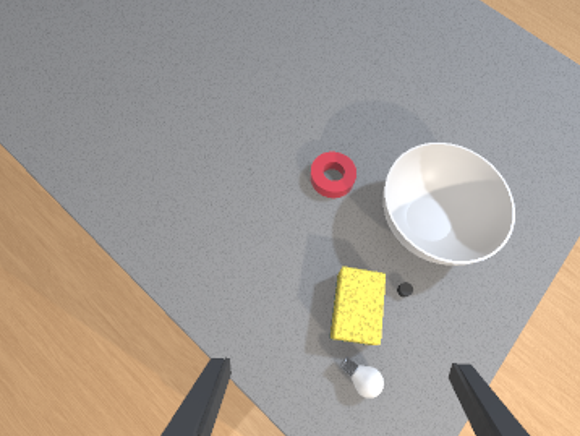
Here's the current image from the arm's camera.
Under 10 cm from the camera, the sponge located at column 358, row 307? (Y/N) N.
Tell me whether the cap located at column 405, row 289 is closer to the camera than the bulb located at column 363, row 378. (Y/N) N.
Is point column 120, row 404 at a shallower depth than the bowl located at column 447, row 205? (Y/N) N.
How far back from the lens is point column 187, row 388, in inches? Approximately 43.5 in.
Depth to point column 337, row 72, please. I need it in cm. Approximately 55.5 cm.
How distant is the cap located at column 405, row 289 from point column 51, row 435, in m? Approximately 1.327 m.
